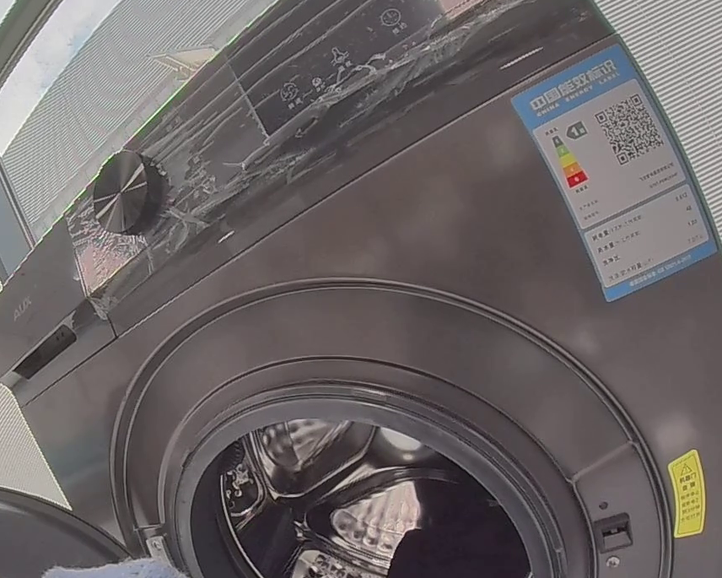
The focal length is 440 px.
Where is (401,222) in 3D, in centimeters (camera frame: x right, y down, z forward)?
(2.2, -3.6, 24.5)

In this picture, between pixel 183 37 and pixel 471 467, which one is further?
pixel 183 37

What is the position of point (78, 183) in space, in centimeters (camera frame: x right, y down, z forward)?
(-87.8, -38.2, 122.1)

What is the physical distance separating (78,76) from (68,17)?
235 millimetres

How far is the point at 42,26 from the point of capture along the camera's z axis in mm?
1178

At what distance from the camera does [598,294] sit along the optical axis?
0.226m

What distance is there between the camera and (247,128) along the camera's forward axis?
0.822 ft

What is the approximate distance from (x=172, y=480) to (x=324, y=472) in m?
0.329

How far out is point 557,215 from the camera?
0.226m

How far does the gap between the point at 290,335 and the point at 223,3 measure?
112.3cm

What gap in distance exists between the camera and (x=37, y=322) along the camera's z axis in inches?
12.59

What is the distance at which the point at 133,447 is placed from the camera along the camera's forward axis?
330 millimetres

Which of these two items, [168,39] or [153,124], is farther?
[168,39]

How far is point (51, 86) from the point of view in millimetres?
1200

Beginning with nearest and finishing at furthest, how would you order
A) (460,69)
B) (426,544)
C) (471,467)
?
1. (460,69)
2. (471,467)
3. (426,544)

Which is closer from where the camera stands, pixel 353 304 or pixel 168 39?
pixel 353 304

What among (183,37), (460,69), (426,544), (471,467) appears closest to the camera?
(460,69)

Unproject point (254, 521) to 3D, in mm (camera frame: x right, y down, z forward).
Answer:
(-141, 343, 577)

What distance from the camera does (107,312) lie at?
0.302 m

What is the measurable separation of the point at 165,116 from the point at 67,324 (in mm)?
190

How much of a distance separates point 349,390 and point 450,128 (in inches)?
6.21

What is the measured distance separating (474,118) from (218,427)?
0.258 m

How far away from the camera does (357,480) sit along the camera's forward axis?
0.600m
